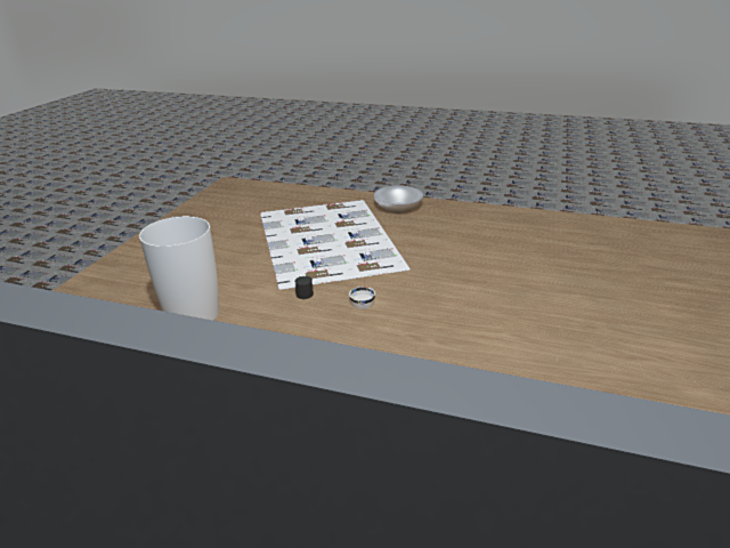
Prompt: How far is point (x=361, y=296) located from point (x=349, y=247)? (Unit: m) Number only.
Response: 0.165

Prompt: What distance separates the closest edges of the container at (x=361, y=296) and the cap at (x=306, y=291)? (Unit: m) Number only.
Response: 0.058

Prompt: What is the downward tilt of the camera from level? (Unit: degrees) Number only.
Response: 30

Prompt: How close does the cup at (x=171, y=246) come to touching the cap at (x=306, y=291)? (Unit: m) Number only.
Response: 0.109

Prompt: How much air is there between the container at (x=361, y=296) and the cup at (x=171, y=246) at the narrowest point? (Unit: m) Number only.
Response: 0.185

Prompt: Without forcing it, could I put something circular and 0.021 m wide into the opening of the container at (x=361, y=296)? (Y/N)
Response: Y

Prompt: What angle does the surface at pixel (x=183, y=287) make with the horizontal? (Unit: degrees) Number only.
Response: 87

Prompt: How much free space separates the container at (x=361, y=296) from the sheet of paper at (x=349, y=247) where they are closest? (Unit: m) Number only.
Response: 0.053

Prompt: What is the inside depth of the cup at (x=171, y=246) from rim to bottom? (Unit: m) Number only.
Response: 0.124

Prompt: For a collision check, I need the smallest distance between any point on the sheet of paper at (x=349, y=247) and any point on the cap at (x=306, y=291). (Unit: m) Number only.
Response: 0.013

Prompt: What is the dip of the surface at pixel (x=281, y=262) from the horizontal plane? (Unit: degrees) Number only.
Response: 0

